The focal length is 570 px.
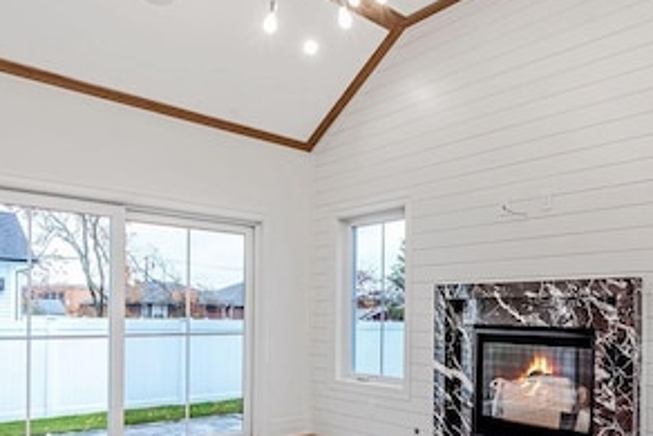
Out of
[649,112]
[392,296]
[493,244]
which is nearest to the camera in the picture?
[649,112]

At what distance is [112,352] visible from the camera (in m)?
4.46

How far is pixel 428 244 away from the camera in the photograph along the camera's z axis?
169 inches

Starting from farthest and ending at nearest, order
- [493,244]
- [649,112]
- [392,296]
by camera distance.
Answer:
[392,296] → [493,244] → [649,112]

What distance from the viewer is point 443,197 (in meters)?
4.23

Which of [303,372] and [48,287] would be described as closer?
[48,287]

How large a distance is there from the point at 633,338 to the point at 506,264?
1.04m

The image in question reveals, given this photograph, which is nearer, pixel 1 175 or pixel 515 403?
pixel 515 403

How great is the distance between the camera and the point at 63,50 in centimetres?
428

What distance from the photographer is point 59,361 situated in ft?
14.0

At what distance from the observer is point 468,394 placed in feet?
12.4

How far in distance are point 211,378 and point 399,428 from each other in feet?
5.50

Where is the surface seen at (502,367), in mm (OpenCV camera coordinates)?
(1216, 1031, 3643)

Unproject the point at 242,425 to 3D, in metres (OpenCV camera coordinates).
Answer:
(-0.71, 1.87, 5.02)

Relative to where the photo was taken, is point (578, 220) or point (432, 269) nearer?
point (578, 220)

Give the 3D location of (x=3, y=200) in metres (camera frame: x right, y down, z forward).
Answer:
(-2.07, -0.06, 4.25)

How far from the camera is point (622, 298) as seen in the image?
289 cm

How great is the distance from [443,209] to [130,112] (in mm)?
2468

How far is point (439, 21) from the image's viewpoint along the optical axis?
4.49m

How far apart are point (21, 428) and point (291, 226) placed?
8.51 ft

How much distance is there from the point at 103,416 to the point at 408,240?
264cm

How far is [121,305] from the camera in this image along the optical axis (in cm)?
456

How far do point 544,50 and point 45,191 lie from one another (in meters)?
3.47
